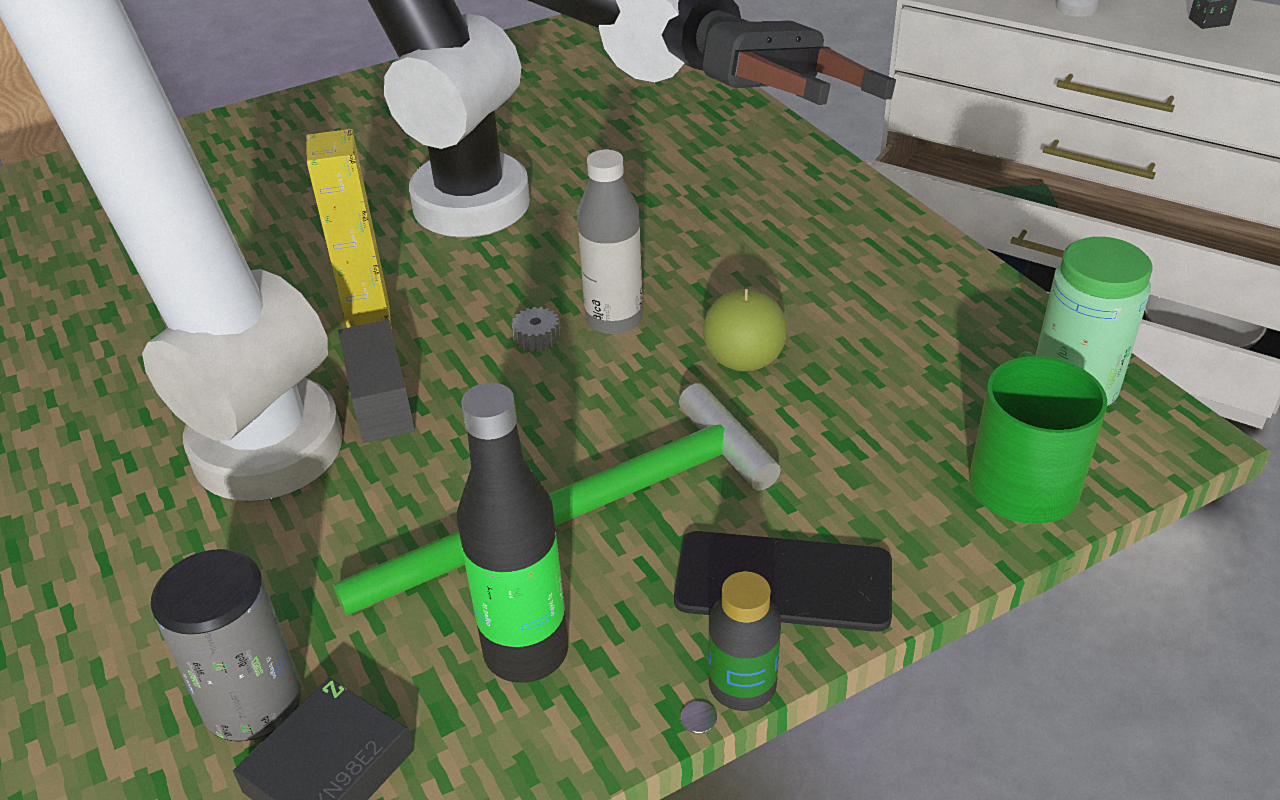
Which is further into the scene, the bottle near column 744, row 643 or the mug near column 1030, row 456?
The mug.
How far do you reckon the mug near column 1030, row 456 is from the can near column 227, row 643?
About 22.0 inches.
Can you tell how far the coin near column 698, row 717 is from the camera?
About 31.9 inches.
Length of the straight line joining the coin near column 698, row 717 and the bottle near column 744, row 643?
About 2.9 inches.
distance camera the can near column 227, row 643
About 29.3 inches.
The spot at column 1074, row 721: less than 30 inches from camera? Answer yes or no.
No.
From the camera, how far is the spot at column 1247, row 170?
About 68.9 inches.
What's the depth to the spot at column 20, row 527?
About 37.9 inches.
